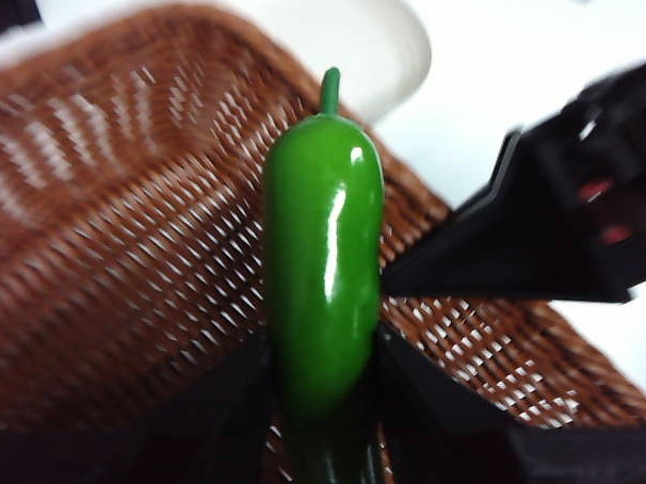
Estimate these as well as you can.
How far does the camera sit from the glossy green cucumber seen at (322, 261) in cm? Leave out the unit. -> 10.7
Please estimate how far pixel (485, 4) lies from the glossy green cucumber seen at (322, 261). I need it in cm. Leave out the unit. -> 53.4
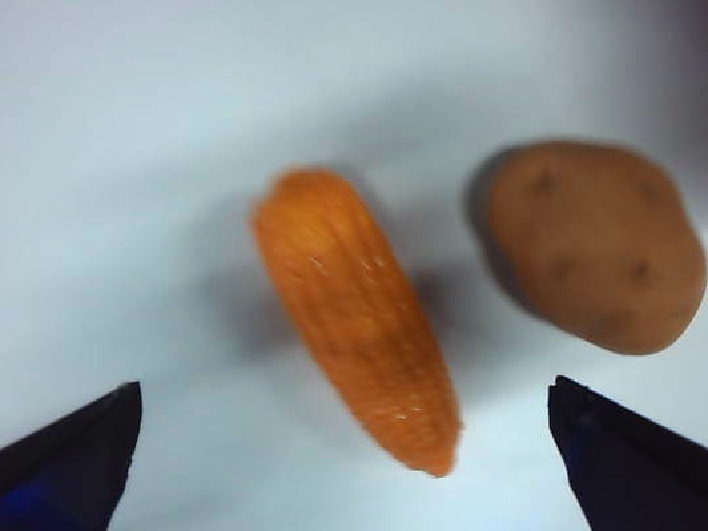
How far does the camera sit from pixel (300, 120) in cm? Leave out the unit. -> 27.6
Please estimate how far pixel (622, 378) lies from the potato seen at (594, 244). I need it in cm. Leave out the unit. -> 9.1
